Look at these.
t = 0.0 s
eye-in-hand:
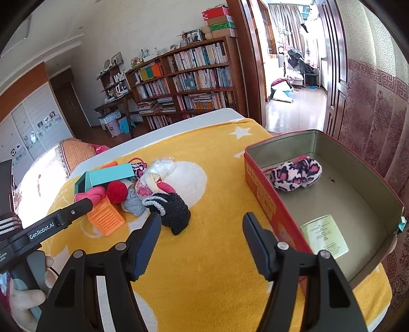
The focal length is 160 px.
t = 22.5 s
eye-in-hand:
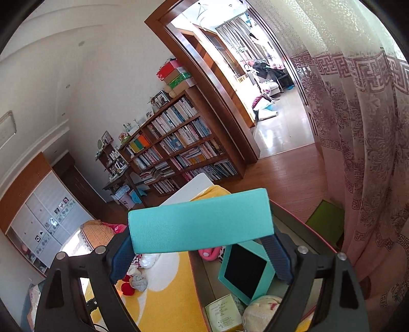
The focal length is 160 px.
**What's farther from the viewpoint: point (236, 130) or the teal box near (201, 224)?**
Point (236, 130).

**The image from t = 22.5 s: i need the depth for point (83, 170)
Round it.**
414 centimetres.

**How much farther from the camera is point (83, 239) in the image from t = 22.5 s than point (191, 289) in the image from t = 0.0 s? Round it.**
108 centimetres.

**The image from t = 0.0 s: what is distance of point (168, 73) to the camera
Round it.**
152 centimetres.

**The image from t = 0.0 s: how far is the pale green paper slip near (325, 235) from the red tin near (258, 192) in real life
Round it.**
11 centimetres.

